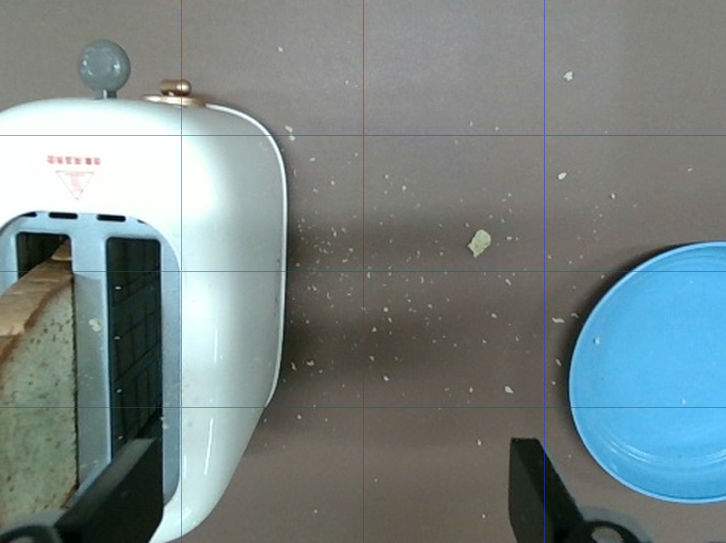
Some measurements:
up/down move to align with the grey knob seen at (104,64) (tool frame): Up: 12.8 cm.
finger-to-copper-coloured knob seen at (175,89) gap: 27.0 cm.
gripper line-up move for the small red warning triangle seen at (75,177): Left: 12.1 cm; up: 7.6 cm.
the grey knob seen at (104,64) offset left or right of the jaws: Left: 11.4 cm.
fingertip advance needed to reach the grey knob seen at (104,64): 11.6 cm.
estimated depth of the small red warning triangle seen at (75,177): 25.7 cm.
